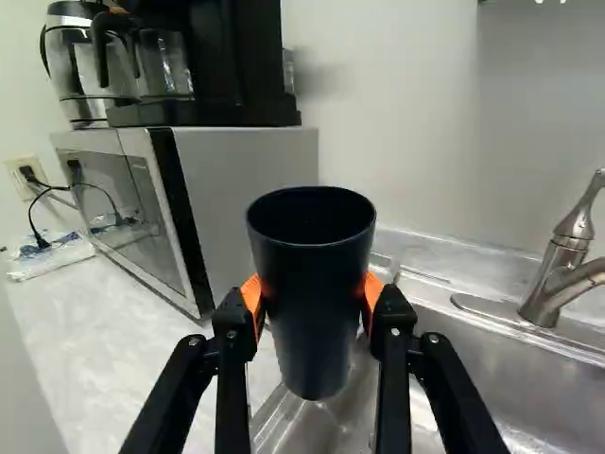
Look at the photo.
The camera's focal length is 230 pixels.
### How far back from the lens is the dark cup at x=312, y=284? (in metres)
0.110

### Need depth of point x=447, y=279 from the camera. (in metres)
0.511

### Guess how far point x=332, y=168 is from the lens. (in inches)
23.9

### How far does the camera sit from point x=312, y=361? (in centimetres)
14.9

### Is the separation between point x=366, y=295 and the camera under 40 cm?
yes

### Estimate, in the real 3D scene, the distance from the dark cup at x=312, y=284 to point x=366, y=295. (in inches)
2.2

